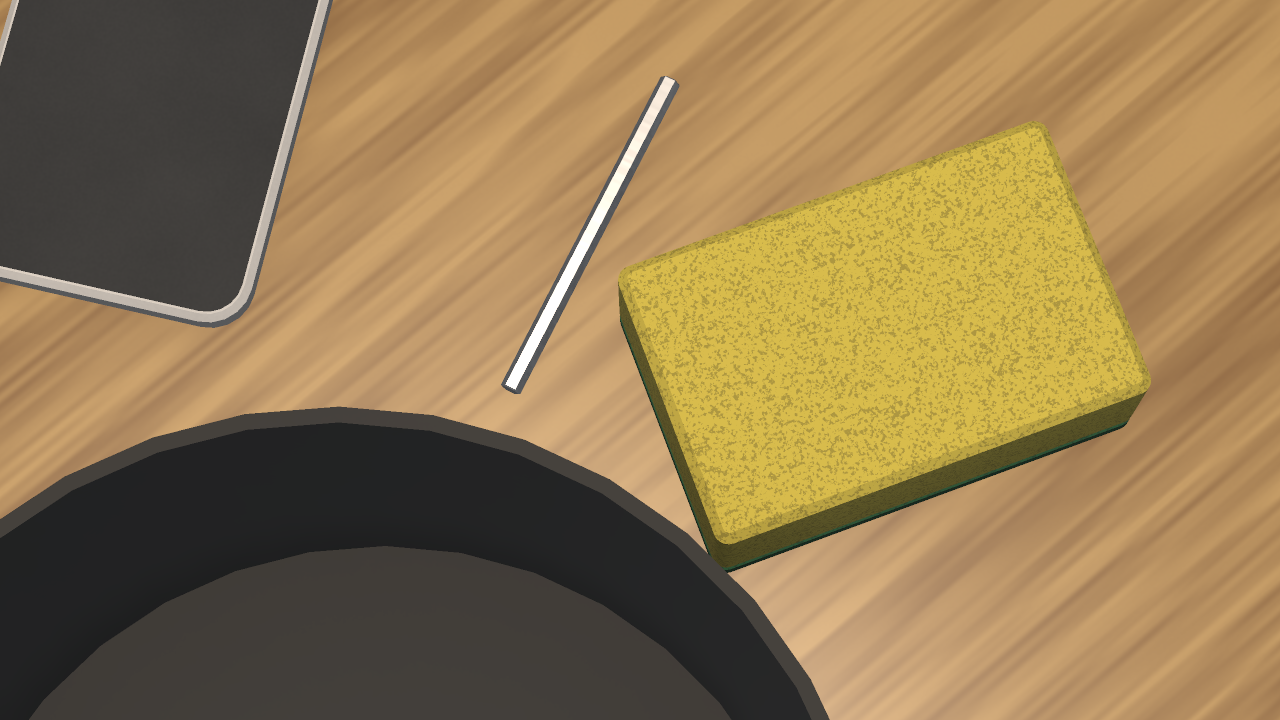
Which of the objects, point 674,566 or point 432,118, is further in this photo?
point 432,118

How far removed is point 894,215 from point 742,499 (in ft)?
0.225

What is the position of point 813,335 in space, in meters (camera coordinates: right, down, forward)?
(0.036, -0.005, 0.716)

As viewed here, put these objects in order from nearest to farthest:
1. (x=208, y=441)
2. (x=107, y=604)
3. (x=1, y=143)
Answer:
(x=208, y=441) → (x=107, y=604) → (x=1, y=143)

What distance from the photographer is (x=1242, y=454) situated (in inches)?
29.46

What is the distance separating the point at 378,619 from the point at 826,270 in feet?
0.400

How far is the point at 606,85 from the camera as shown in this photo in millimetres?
768

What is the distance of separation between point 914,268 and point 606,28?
0.328 feet

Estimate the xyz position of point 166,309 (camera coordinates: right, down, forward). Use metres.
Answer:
(-0.103, -0.011, 0.750)

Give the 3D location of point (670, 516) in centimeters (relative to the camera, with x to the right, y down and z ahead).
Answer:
(0.7, 3.4, 74.6)

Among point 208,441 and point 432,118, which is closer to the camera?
point 208,441

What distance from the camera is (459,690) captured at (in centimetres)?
73.3

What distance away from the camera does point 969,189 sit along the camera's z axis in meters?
0.723

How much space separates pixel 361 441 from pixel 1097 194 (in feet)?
0.653

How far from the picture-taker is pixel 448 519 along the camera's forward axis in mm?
708

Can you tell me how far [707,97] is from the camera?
768 mm

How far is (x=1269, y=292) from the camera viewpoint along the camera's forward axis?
2.482 ft

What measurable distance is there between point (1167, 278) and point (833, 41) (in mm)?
91

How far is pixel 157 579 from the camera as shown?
2.353 ft

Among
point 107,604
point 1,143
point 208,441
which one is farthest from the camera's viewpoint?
point 1,143

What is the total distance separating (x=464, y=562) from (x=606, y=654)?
37 millimetres

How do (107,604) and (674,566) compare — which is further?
(107,604)

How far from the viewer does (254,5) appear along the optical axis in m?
0.765
